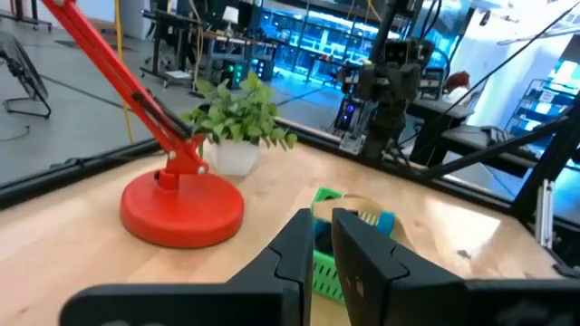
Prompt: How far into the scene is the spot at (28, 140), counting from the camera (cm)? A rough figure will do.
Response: Roughly 201 cm

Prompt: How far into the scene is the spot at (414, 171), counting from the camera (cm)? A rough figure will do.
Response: Roughly 72 cm

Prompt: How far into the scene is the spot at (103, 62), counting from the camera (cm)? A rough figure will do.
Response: Roughly 30 cm

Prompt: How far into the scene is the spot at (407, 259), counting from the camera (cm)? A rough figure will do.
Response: Roughly 7 cm

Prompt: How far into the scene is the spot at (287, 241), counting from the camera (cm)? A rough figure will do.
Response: Roughly 8 cm

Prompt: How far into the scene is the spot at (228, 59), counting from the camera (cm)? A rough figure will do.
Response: Roughly 498 cm

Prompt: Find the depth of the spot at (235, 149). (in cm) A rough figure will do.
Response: Roughly 47 cm

